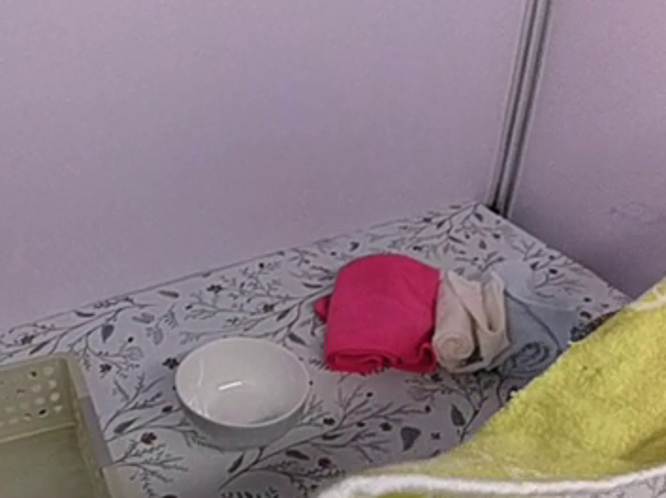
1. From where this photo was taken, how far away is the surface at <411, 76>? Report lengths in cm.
about 85.8 cm
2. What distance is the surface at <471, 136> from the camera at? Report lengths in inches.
about 39.0 in
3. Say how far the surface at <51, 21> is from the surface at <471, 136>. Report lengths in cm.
about 65.6 cm
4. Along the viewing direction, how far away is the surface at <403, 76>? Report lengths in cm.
about 85.0 cm
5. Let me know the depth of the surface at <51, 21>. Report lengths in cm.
about 55.7 cm
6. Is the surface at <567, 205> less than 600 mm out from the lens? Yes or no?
no
